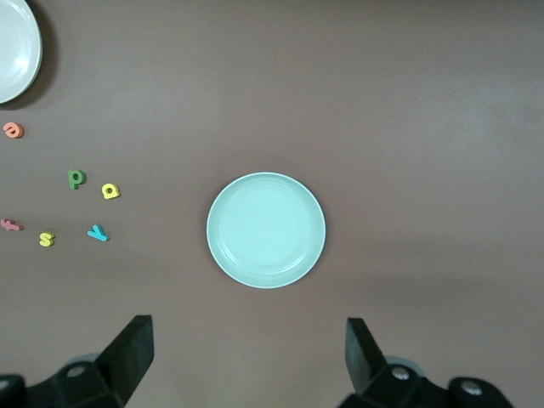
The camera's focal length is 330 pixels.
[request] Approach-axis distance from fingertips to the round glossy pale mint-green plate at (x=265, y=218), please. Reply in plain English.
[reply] Only counting the approach direction, the round glossy pale mint-green plate at (x=265, y=218) is forward of the fingertip plane by 404 millimetres.
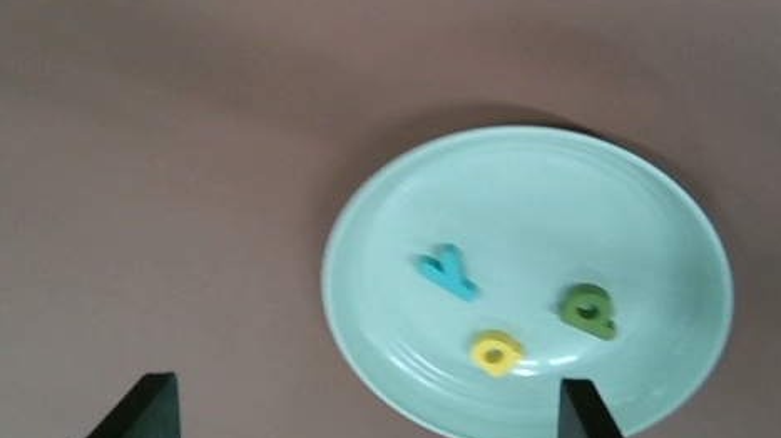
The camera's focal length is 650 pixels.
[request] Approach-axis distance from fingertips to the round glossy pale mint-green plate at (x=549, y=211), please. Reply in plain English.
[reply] Only counting the approach direction, the round glossy pale mint-green plate at (x=549, y=211) is forward of the fingertip plane by 157 millimetres.
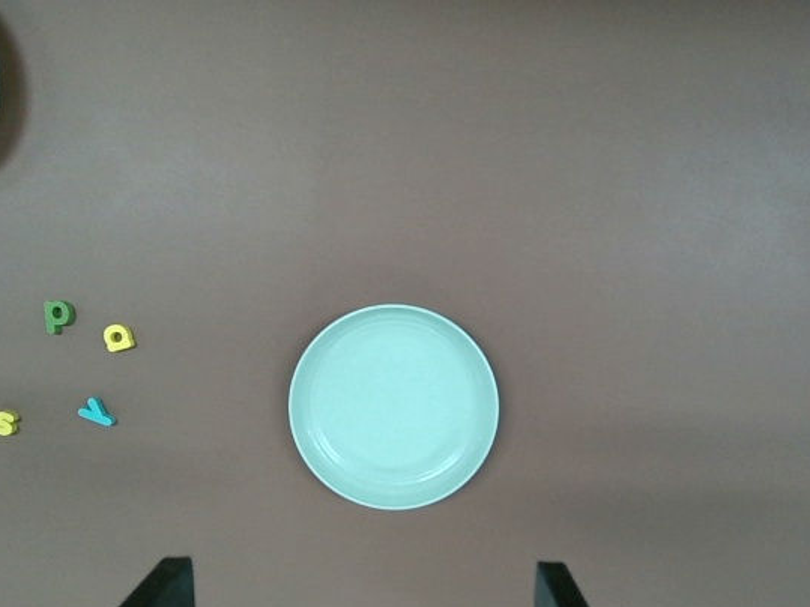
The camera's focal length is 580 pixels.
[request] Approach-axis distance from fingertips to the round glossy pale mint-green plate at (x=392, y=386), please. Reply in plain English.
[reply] Only counting the approach direction, the round glossy pale mint-green plate at (x=392, y=386) is forward of the fingertip plane by 404 millimetres.
